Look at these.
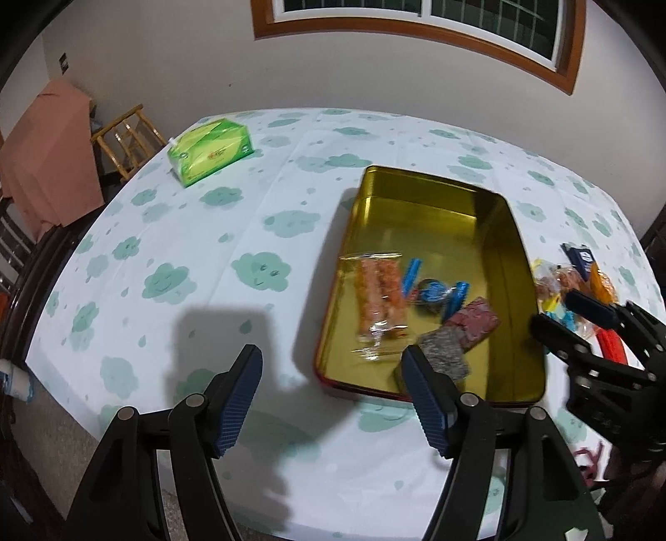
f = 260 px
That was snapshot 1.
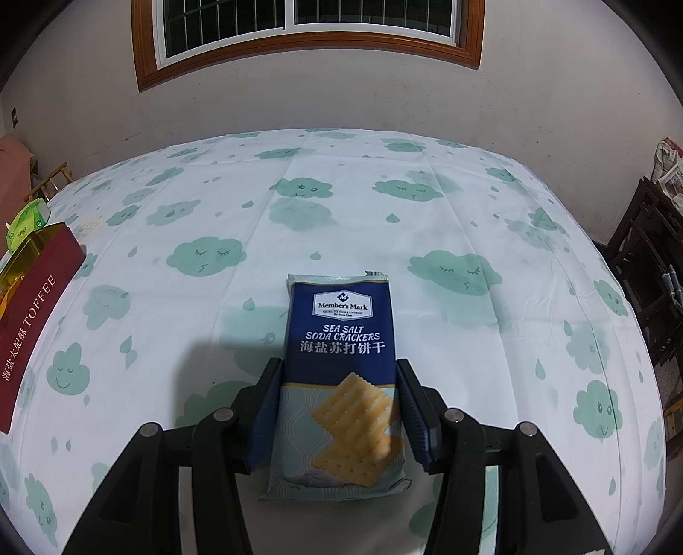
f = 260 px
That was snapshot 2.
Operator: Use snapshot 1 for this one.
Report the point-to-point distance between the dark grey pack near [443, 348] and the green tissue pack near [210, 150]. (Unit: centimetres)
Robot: About 40.8 cm
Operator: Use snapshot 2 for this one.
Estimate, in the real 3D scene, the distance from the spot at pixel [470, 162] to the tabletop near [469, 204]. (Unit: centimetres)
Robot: About 15.9 cm
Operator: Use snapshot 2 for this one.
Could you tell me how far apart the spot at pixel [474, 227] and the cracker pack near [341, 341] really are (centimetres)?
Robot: About 17.5 cm
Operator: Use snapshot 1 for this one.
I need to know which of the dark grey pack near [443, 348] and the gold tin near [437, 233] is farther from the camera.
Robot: The gold tin
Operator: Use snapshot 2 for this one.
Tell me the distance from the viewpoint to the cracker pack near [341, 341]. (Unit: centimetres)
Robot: About 11.7 cm
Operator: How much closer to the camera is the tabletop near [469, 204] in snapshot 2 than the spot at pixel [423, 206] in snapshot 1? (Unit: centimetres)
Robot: 5.5 cm
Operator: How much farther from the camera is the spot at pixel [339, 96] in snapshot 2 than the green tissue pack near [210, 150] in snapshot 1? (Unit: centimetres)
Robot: 48.8 cm
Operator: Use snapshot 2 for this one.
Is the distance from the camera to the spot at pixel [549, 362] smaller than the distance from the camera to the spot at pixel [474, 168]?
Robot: Yes
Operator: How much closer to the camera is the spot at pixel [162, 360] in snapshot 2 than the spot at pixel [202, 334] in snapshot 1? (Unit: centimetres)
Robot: 8.8 cm
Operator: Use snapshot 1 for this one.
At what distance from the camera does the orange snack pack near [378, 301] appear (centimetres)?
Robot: About 20.1 cm
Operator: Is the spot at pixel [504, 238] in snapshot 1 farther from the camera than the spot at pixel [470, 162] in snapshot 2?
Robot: No
